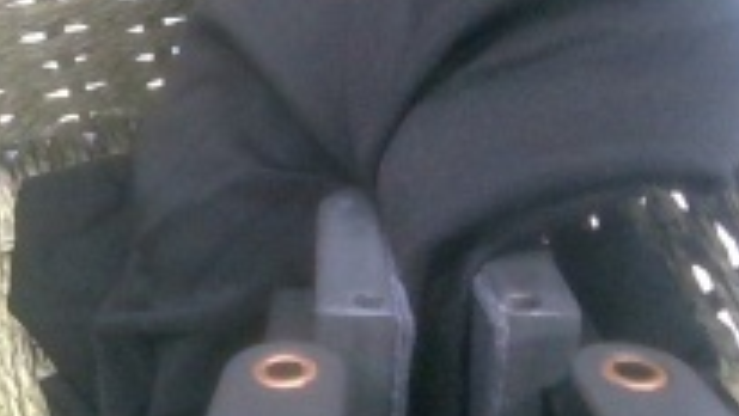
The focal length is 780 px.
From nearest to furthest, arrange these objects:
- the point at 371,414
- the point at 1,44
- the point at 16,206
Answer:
the point at 371,414
the point at 1,44
the point at 16,206

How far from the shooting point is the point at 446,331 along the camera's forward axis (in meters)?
0.09

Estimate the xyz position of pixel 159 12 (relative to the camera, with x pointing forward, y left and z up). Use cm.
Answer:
(19.6, 5.4, 5.0)

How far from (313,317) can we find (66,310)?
0.14m

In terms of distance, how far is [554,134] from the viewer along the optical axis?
0.299ft

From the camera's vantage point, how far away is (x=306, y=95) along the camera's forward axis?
0.373 ft

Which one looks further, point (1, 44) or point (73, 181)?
point (73, 181)

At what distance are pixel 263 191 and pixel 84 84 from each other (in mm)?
111

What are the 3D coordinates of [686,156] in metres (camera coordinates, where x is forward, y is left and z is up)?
(0.091, -0.036, 0.006)

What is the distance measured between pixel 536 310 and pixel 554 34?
3.5 centimetres

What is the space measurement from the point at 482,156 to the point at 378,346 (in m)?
0.03

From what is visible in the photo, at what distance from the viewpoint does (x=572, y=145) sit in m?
0.09

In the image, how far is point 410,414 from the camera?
90mm

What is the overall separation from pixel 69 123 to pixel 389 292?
6.42 inches

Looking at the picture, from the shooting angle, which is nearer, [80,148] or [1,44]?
[1,44]

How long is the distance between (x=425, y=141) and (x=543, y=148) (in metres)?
0.01

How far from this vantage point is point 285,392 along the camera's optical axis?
0.07m

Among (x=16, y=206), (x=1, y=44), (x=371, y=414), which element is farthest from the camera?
(x=16, y=206)

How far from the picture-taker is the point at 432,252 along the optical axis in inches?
3.52

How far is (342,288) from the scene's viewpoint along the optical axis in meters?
0.08

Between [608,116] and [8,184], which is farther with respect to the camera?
[8,184]

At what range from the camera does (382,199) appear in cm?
9.7

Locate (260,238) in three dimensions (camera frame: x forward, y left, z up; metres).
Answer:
(0.123, 0.017, -0.005)
